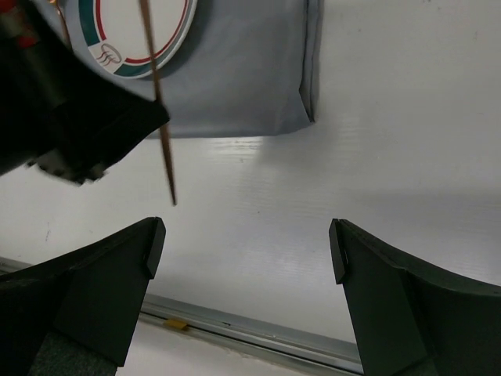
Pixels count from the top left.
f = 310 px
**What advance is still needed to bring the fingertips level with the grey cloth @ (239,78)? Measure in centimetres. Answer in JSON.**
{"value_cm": 23}

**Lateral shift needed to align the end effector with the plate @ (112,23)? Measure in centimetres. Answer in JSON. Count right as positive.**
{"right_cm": -19}

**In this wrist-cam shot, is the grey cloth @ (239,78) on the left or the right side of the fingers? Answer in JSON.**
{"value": "left"}

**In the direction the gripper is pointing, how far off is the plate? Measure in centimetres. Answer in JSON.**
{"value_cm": 35}

